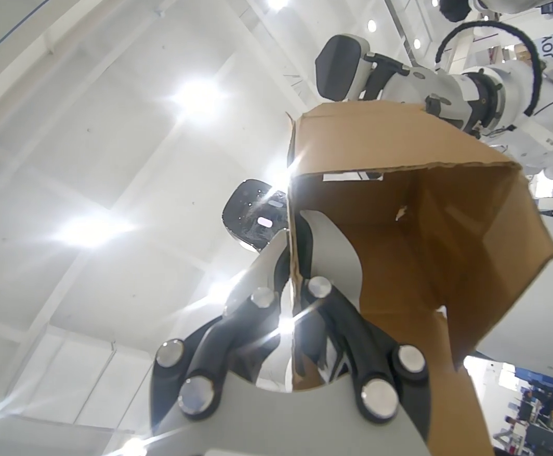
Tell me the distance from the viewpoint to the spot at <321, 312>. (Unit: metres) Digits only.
0.08

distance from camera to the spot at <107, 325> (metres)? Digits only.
4.10

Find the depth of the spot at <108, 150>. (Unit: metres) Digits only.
3.54

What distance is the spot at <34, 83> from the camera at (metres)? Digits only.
2.92

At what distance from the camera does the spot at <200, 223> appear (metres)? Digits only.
4.21

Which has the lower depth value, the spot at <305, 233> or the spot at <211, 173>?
spot at <305, 233>

